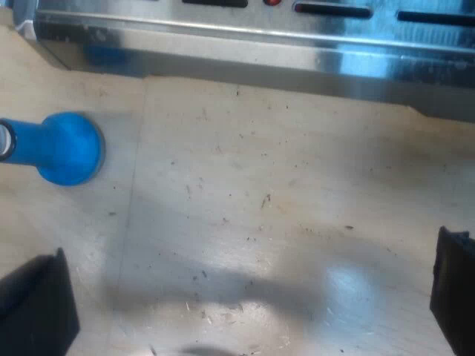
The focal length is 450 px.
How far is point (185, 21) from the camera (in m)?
0.237
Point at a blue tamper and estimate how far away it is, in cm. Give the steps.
Pixel: (67, 147)
Opposite edges: (53, 114), (53, 182)
Apparent span = 182 - 114 = 68 px
Actual span ≈ 4.6 cm
Distance = focal length · actual span / apparent span = 450 · 4.6 / 68 = 30.4 cm
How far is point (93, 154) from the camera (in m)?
0.302
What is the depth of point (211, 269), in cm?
29.1
